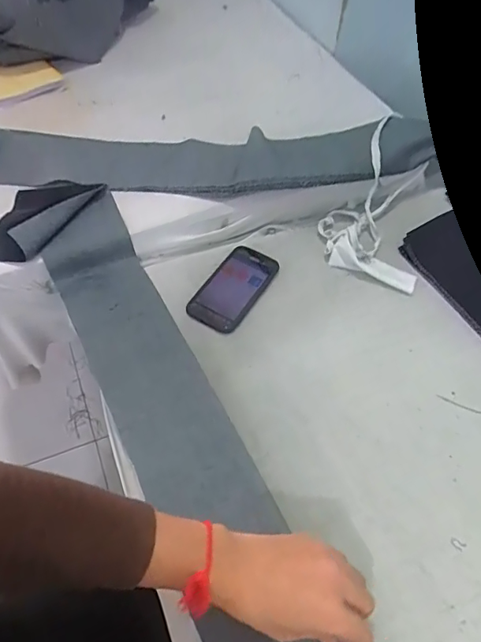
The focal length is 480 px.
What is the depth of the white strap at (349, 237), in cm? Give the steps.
Edge pixels: (391, 114), (376, 280)
Real size across the line of sight ≈ 26.6 cm
Size in the image = √((391 − 376)² + (280 − 114)²) = 167 px
Depth = focal length × real size / size in the image = 480 × 26.6 / 167 = 76.5 cm
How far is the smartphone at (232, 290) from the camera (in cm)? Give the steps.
Edge pixels: (259, 252), (204, 324)
Real size across the line of sight ≈ 12.9 cm
Size in the image = √((259 − 204)² + (324 − 252)²) = 91 px
Depth = focal length × real size / size in the image = 480 × 12.9 / 91 = 68.0 cm
